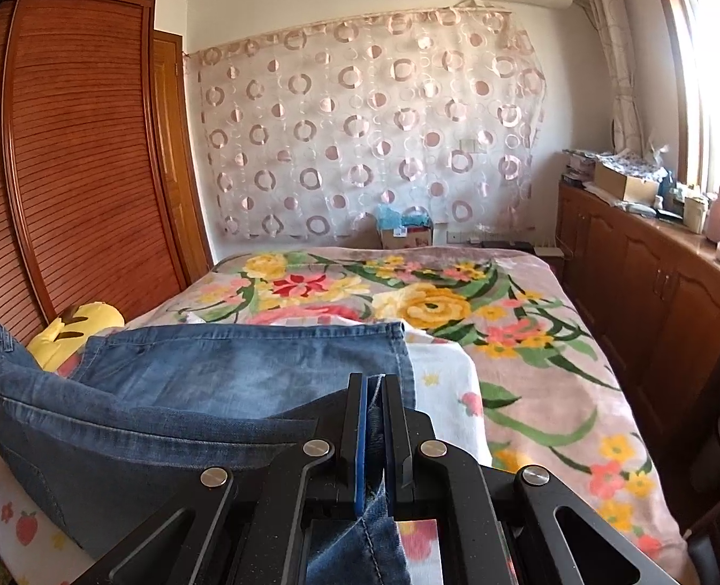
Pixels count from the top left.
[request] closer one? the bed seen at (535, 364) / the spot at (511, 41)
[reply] The bed seen at (535, 364), I think.
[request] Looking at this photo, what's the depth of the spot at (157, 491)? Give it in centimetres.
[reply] The camera is 13.0cm from the spot at (157, 491).
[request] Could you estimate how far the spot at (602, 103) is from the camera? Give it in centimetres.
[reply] Close to 141.9cm.
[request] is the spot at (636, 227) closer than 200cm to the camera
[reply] yes
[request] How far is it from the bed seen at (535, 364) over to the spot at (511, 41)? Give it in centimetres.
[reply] Approximately 187.6cm.
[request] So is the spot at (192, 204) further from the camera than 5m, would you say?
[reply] no
